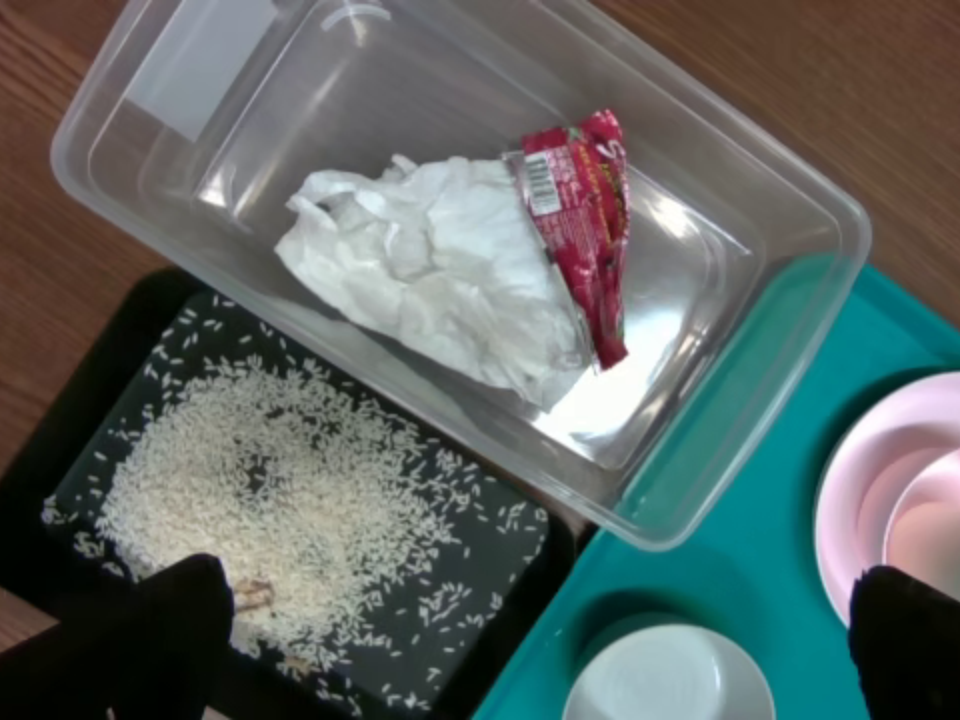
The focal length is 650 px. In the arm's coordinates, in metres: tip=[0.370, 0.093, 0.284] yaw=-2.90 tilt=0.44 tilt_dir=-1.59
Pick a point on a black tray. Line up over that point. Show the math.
Black tray: at (25, 557)
Where the gripper would land: (486, 403)
Gap right in the picture ≈ -0.254 m
Gap up in the picture ≈ -0.085 m
Picture right, in the arm's axes = (cos(yaw), sin(yaw)) = (cos(-2.90), sin(-2.90)) = (-0.971, -0.239)
Picture up, in the arm's axes = (-sin(yaw), cos(yaw)) = (0.239, -0.971)
Move = gap right * picture right + gap up * picture up = -0.254 * (-0.971, -0.239) + (-0.085) * (0.239, -0.971) = (0.226, 0.143) m
New position = tip + move = (0.370, 0.093) + (0.226, 0.143) = (0.596, 0.236) m
Length of the move = sqrt(0.226^2 + 0.143^2) = 0.267 m
Lined up before moving (within 0.02 m)? 0.267 >= 0.02, so no
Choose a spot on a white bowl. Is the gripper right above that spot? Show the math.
White bowl: at (673, 673)
Where the gripper would land: (486, 403)
Gap right in the picture ≈ 0.115 m
Gap up in the picture ≈ -0.166 m
Picture right, in the arm's axes = (cos(yaw), sin(yaw)) = (cos(-2.90), sin(-2.90)) = (-0.971, -0.239)
Picture up, in the arm's axes = (-sin(yaw), cos(yaw)) = (0.239, -0.971)
Move = gap right * picture right + gap up * picture up = 0.115 * (-0.971, -0.239) + (-0.166) * (0.239, -0.971) = (-0.151, 0.134) m
New position = tip + move = (0.370, 0.093) + (-0.151, 0.134) = (0.219, 0.227) m
Length of the move = sqrt((-0.151)^2 + 0.134^2) = 0.202 m
Lined up (within 0.02 m)? 0.202 >= 0.02, so no
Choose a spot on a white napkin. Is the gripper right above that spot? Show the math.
White napkin: at (419, 257)
Where the gripper would land: (486, 403)
Gap right in the picture ≈ -0.036 m
Gap up in the picture ≈ 0.080 m
Picture right, in the arm's axes = (cos(yaw), sin(yaw)) = (cos(-2.90), sin(-2.90)) = (-0.971, -0.239)
Picture up, in the arm's axes = (-sin(yaw), cos(yaw)) = (0.239, -0.971)
Move = gap right * picture right + gap up * picture up = -0.036 * (-0.971, -0.239) + 0.080 * (0.239, -0.971) = (0.054, -0.069) m
New position = tip + move = (0.370, 0.093) + (0.054, -0.069) = (0.424, 0.024) m
Length of the move = sqrt(0.054^2 + (-0.069)^2) = 0.088 m
Lined up (within 0.02 m)? 0.088 >= 0.02, so no
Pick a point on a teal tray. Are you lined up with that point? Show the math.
Teal tray: at (735, 581)
Where the gripper would land: (486, 403)
Gap right in the picture ≈ 0.154 m
Gap up in the picture ≈ -0.112 m
Picture right, in the arm's axes = (cos(yaw), sin(yaw)) = (cos(-2.90), sin(-2.90)) = (-0.971, -0.239)
Picture up, in the arm's axes = (-sin(yaw), cos(yaw)) = (0.239, -0.971)
Move = gap right * picture right + gap up * picture up = 0.154 * (-0.971, -0.239) + (-0.112) * (0.239, -0.971) = (-0.176, 0.072) m
New position = tip + move = (0.370, 0.093) + (-0.176, 0.072) = (0.194, 0.165) m
Length of the move = sqrt((-0.176)^2 + 0.072^2) = 0.190 m
Lined up (within 0.02 m)? 0.190 >= 0.02, so no
